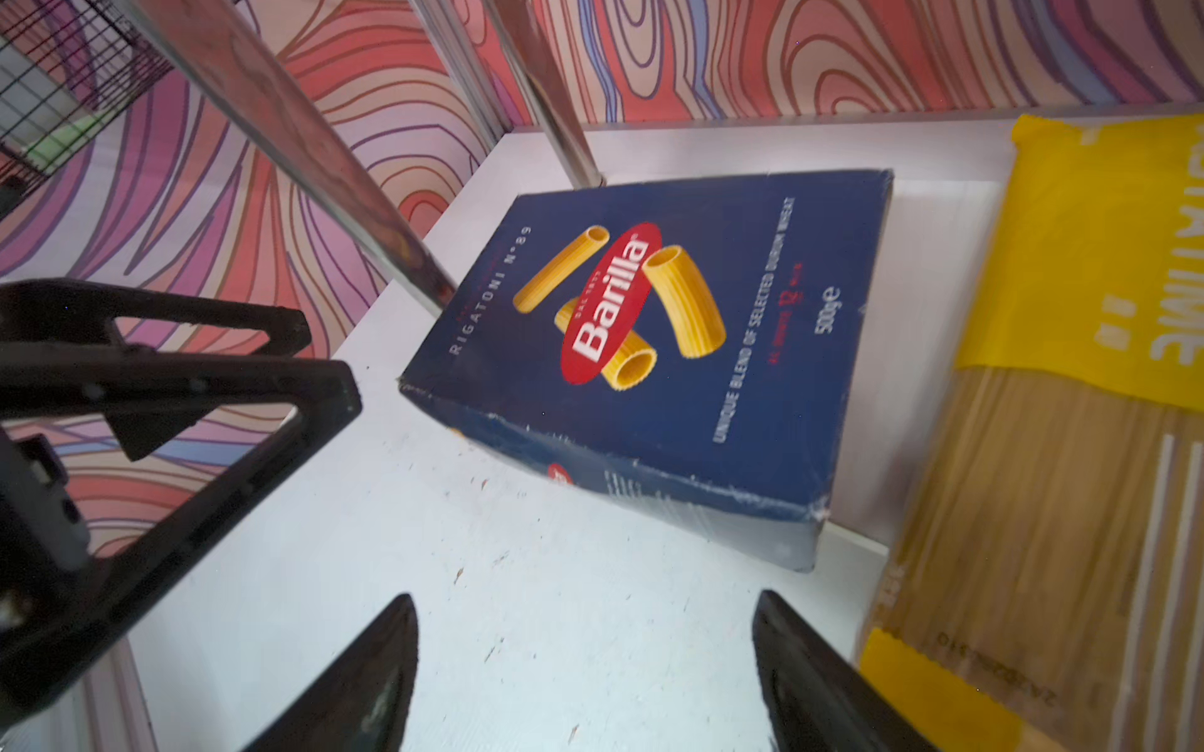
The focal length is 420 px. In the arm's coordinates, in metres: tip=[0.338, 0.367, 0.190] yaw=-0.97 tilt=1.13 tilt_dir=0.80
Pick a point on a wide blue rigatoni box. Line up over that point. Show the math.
Wide blue rigatoni box: pixel (637, 351)
Going straight down, the gripper lands at: (698, 660)
Error right in the picture ≈ 0.013 m, ignoring height (the point only appears left of the landing spot because of the viewpoint)
Error up in the picture ≈ 0.093 m
Picture right, in the arm's axes = (cos(yaw), sin(yaw)) = (cos(-0.97), sin(-0.97)) = (0.565, -0.825)
Picture up, in the arm's axes = (-sin(yaw), cos(yaw)) = (0.825, 0.565)
Move = error right · picture right + error up · picture up = 0.013 · (0.565, -0.825) + 0.093 · (0.825, 0.565) = (0.084, 0.042) m
Target = tip + move = (0.338, 0.367) + (0.084, 0.042) = (0.422, 0.409) m
Distance to move = √(0.084² + 0.042²) = 0.094 m
Lined up before moving (within 0.02 m)? 0.094 ≥ 0.02, so no
